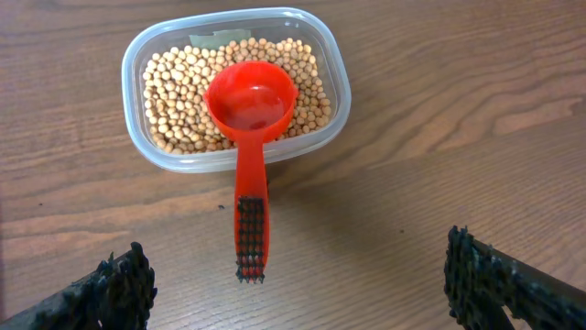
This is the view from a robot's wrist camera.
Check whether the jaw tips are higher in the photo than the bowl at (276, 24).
Nope.
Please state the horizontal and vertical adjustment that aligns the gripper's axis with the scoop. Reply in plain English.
Go 1.3 inches left and 0.9 inches up.
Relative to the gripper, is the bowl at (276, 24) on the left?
yep
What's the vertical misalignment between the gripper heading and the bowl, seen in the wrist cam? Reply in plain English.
Looks like 2.9 inches up.
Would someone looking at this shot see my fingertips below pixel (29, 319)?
Nope.
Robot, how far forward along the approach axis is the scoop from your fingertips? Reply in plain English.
It's 6.6 inches.
